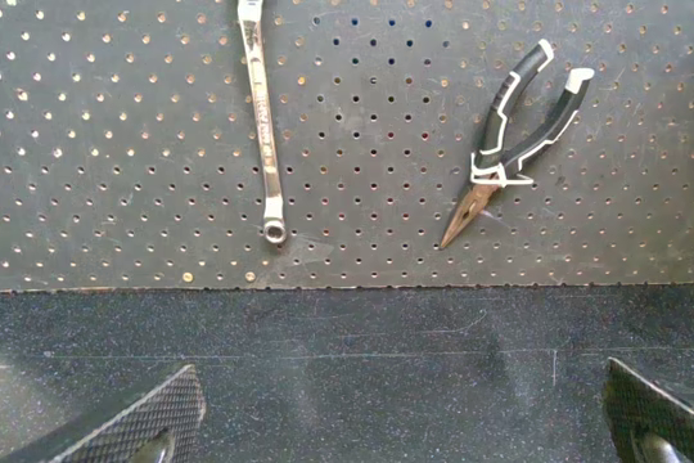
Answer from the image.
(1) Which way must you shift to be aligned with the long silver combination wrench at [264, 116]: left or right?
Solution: left
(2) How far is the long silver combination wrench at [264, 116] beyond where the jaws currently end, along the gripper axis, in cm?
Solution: 22.8 cm
